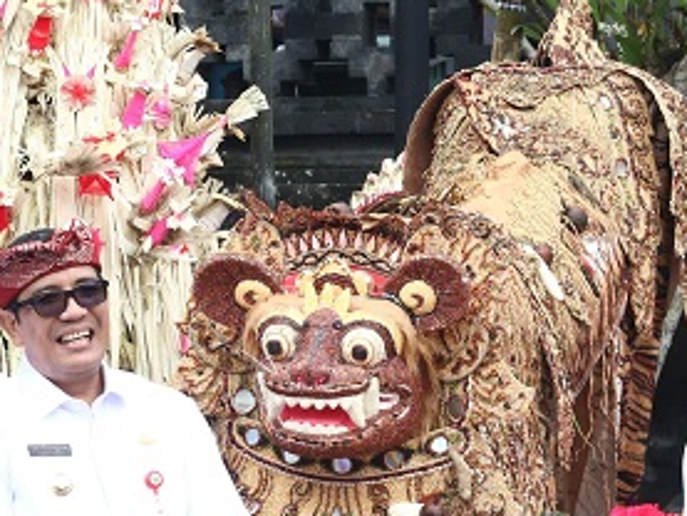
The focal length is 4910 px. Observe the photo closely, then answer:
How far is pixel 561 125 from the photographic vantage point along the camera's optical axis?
505 inches

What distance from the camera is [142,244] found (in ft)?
43.8

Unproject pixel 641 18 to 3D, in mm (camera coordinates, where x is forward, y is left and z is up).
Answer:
(16263, -982, 790)

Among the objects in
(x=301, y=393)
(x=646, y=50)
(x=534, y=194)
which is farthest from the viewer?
(x=646, y=50)

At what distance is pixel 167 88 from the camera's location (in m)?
13.6

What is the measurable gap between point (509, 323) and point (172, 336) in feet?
8.29

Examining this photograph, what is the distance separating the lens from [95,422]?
10.0 m

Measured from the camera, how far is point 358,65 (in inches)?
749

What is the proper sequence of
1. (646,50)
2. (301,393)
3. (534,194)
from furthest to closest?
(646,50)
(534,194)
(301,393)

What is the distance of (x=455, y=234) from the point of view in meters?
11.0

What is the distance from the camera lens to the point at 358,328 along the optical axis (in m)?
10.4

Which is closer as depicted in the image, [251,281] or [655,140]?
[251,281]

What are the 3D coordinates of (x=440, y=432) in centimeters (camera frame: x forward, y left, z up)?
(1058, -21, -38)

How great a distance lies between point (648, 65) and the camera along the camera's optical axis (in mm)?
16299

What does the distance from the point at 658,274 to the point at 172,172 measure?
1351 millimetres

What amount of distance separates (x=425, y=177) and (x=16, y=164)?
3.63ft

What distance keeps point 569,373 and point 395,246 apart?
40.9 inches

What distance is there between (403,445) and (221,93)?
348 inches

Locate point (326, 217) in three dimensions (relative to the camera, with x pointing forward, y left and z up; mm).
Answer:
(10877, 38, 91)

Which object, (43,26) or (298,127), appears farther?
(298,127)

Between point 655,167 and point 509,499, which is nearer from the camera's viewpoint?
point 509,499

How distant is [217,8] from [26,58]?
5.74 metres

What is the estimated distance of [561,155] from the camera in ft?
41.4
